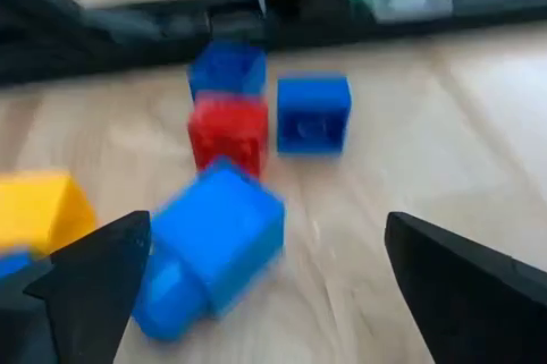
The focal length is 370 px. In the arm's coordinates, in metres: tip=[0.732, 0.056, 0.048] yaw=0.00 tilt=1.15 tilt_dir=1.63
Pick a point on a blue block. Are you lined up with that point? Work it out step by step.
Blue block: pixel (217, 229)
Where the gripper would land, going straight down: (272, 253)
Offset right in the image ≈ -0.016 m
Offset up in the image ≈ 0.003 m
Image right, in the arm's axes = (cos(yaw), sin(yaw)) = (cos(0.00), sin(0.00)) = (1.000, 0.000)
Image up, in the arm's axes = (-sin(yaw), cos(yaw)) = (0.000, 1.000)
Move = offset right · image right + offset up · image up = -0.016 · (1.000, 0.000) + 0.003 · (0.000, 1.000) = (-0.016, 0.003) m
New position = tip + move = (0.732, 0.056) + (-0.016, 0.003) = (0.716, 0.059) m
Distance to move = √((-0.016)² + 0.003²) = 0.016 m
Lined up (within 0.02 m)? 0.016 < 0.02, so yes
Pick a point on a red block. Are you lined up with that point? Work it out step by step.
Red block: pixel (227, 121)
Where the gripper would land, going straight down: (272, 253)
Offset right in the image ≈ -0.014 m
Offset up in the image ≈ 0.054 m
Image right, in the arm's axes = (cos(yaw), sin(yaw)) = (cos(0.00), sin(0.00)) = (1.000, 0.000)
Image up, in the arm's axes = (-sin(yaw), cos(yaw)) = (0.000, 1.000)
Move = offset right · image right + offset up · image up = -0.014 · (1.000, 0.000) + 0.054 · (0.000, 1.000) = (-0.014, 0.054) m
New position = tip + move = (0.732, 0.056) + (-0.014, 0.054) = (0.718, 0.110) m
Distance to move = √((-0.014)² + 0.054²) = 0.056 m
Lined up (within 0.02 m)? 0.056 ≥ 0.02, so no
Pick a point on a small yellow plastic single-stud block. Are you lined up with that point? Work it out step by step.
Small yellow plastic single-stud block: pixel (25, 210)
Where the gripper would land, going straight down: (272, 253)
Offset right in the image ≈ -0.085 m
Offset up in the image ≈ 0.014 m
Image right, in the arm's axes = (cos(yaw), sin(yaw)) = (cos(0.00), sin(0.00)) = (1.000, 0.000)
Image up, in the arm's axes = (-sin(yaw), cos(yaw)) = (0.000, 1.000)
Move = offset right · image right + offset up · image up = -0.085 · (1.000, 0.000) + 0.014 · (0.000, 1.000) = (-0.085, 0.014) m
New position = tip + move = (0.732, 0.056) + (-0.085, 0.014) = (0.647, 0.070) m
Distance to move = √((-0.085)² + 0.014²) = 0.086 m
Lined up (within 0.02 m)? 0.086 ≥ 0.02, so no
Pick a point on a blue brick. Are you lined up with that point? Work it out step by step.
Blue brick: pixel (227, 69)
Where the gripper would land, going straight down: (272, 253)
Offset right in the image ≈ -0.015 m
Offset up in the image ≈ 0.103 m
Image right, in the arm's axes = (cos(yaw), sin(yaw)) = (cos(0.00), sin(0.00)) = (1.000, 0.000)
Image up, in the arm's axes = (-sin(yaw), cos(yaw)) = (0.000, 1.000)
Move = offset right · image right + offset up · image up = -0.015 · (1.000, 0.000) + 0.103 · (0.000, 1.000) = (-0.015, 0.103) m
New position = tip + move = (0.732, 0.056) + (-0.015, 0.103) = (0.717, 0.159) m
Distance to move = √((-0.015)² + 0.103²) = 0.104 m
Lined up (within 0.02 m)? 0.104 ≥ 0.02, so no
